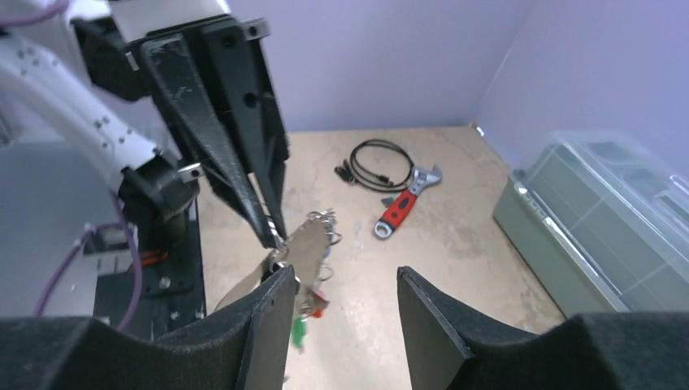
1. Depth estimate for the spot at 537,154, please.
611 mm.
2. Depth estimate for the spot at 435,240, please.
644 mm.
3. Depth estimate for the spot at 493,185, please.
799 mm.
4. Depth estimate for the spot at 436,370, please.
79 mm.
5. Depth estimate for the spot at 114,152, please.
416 mm.
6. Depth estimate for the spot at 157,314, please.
453 mm.
